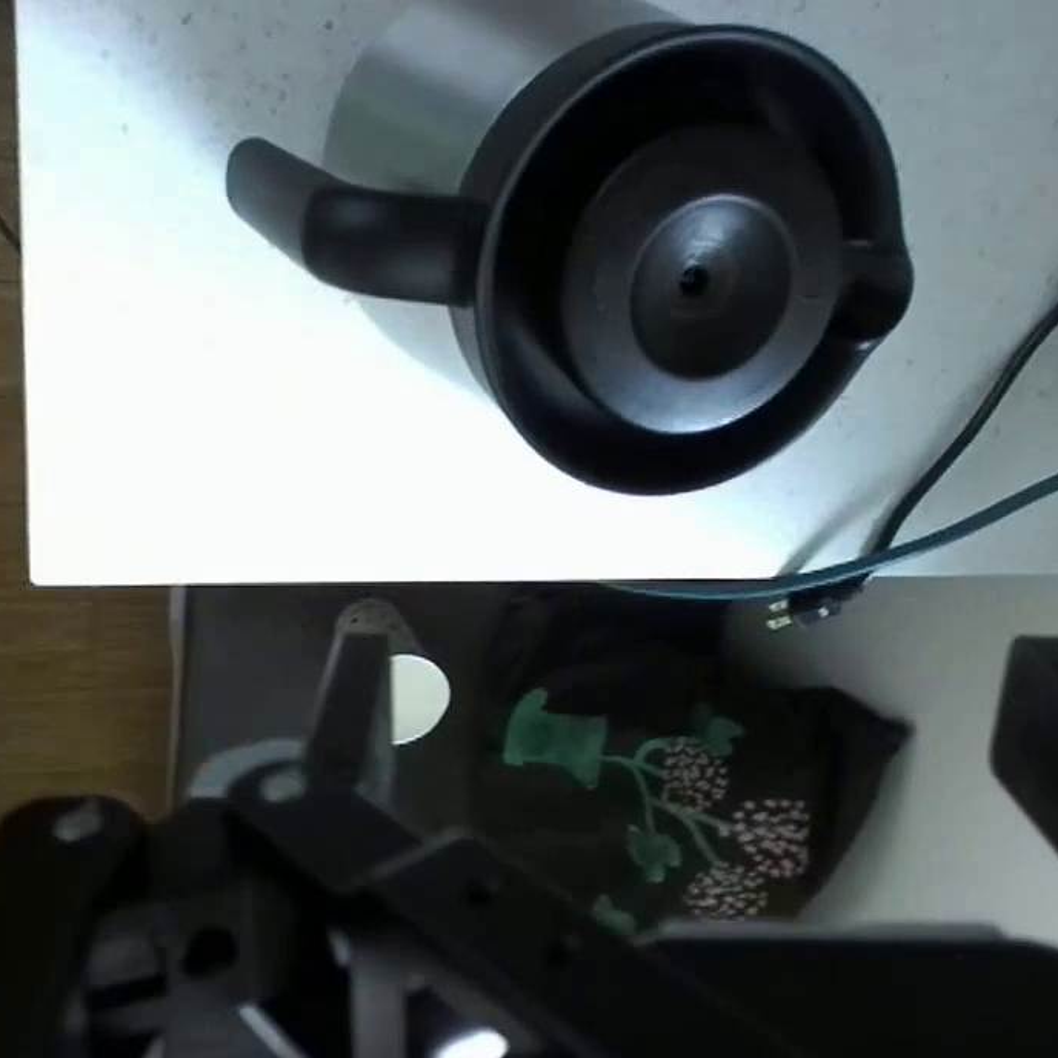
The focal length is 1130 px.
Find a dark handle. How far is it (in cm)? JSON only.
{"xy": [388, 243], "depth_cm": 29.6}
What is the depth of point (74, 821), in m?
0.106
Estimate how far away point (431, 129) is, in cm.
35.2
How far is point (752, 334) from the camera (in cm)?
32.4
